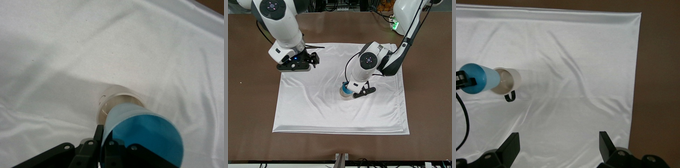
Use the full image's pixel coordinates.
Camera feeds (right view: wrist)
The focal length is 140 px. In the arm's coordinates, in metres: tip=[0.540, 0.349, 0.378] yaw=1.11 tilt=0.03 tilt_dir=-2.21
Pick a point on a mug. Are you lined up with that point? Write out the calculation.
Mug: at (509, 81)
Going straight down, the gripper lands at: (567, 88)
Error right in the picture: about -0.229 m
Error up in the picture: about 0.034 m
Picture right, in the arm's axes = (cos(yaw), sin(yaw)) = (cos(1.11), sin(1.11)) = (0.445, 0.896)
Picture up, in the arm's axes = (-sin(yaw), cos(yaw)) = (-0.896, 0.445)
Move = error right * picture right + error up * picture up = -0.229 * (0.445, 0.896) + 0.034 * (-0.896, 0.445) = (-0.132, -0.190) m
Target = tip + move = (0.540, 0.349) + (-0.132, -0.190) = (0.408, 0.159) m
Length of the move = sqrt((-0.132)^2 + (-0.190)^2) = 0.231 m
Lined up (within 0.02 m)? 0.231 >= 0.02, so no
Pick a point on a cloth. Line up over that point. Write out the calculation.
Cloth: at (578, 53)
Going straight down, the gripper lands at: (567, 88)
Error right in the picture: about 0.044 m
Error up in the picture: about 0.140 m
Picture right, in the arm's axes = (cos(yaw), sin(yaw)) = (cos(1.11), sin(1.11)) = (0.445, 0.896)
Picture up, in the arm's axes = (-sin(yaw), cos(yaw)) = (-0.896, 0.445)
Move = error right * picture right + error up * picture up = 0.044 * (0.445, 0.896) + 0.140 * (-0.896, 0.445) = (-0.106, 0.102) m
Target = tip + move = (0.540, 0.349) + (-0.106, 0.102) = (0.434, 0.451) m
Length of the move = sqrt((-0.106)^2 + 0.102^2) = 0.147 m
Already lined up (within 0.02 m)? 0.147 >= 0.02, so no
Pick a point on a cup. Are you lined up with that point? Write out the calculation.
Cup: at (477, 79)
Going straight down, the gripper lands at: (567, 88)
Error right in the picture: about -0.193 m
Error up in the picture: about 0.058 m
Picture right, in the arm's axes = (cos(yaw), sin(yaw)) = (cos(1.11), sin(1.11)) = (0.445, 0.896)
Picture up, in the arm's axes = (-sin(yaw), cos(yaw)) = (-0.896, 0.445)
Move = error right * picture right + error up * picture up = -0.193 * (0.445, 0.896) + 0.058 * (-0.896, 0.445) = (-0.138, -0.147) m
Target = tip + move = (0.540, 0.349) + (-0.138, -0.147) = (0.402, 0.202) m
Length of the move = sqrt((-0.138)^2 + (-0.147)^2) = 0.202 m
Lined up (within 0.02 m)? 0.202 >= 0.02, so no
